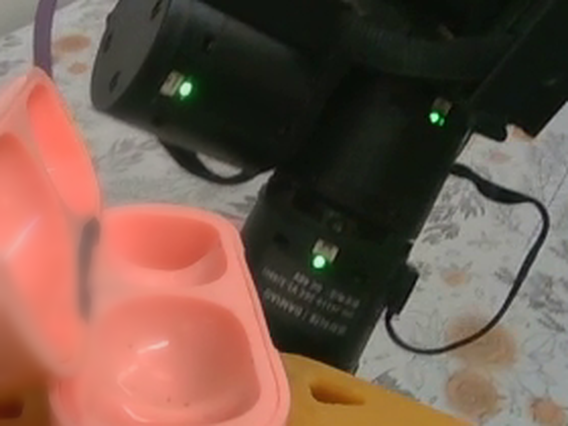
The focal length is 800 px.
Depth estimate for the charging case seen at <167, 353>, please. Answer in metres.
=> 0.081
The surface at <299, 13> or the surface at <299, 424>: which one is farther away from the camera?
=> surface at <299, 13>
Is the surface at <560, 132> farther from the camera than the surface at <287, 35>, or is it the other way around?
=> surface at <560, 132>
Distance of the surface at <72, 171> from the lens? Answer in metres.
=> 0.102
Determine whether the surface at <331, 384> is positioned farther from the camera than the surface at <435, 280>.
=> no
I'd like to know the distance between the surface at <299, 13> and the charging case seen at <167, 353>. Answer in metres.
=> 0.164
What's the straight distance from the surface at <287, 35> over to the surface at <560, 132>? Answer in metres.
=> 0.503
